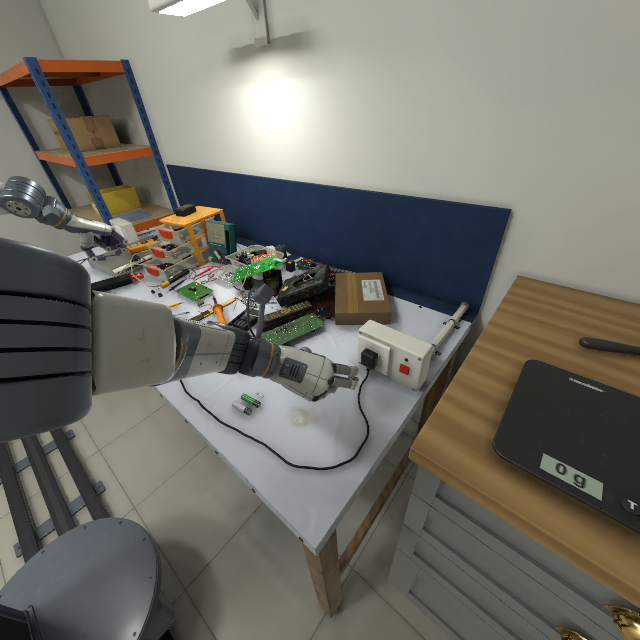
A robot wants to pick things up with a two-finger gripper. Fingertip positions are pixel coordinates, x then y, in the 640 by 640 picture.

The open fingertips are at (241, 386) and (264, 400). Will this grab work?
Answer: No

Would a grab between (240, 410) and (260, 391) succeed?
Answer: No

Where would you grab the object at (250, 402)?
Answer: [[239, 396], [263, 407]]

